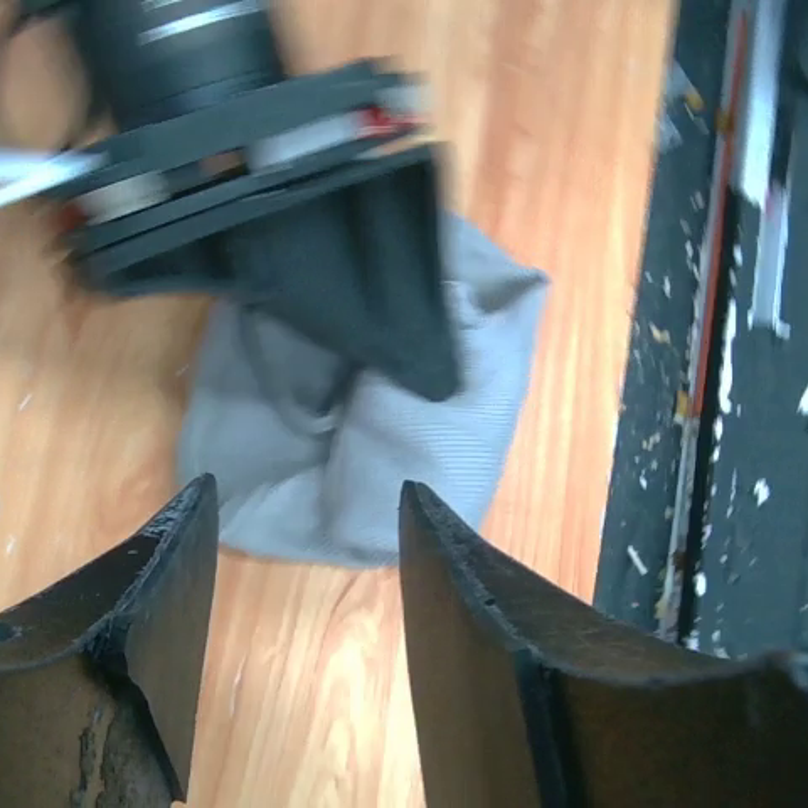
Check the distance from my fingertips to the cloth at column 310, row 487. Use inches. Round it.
4

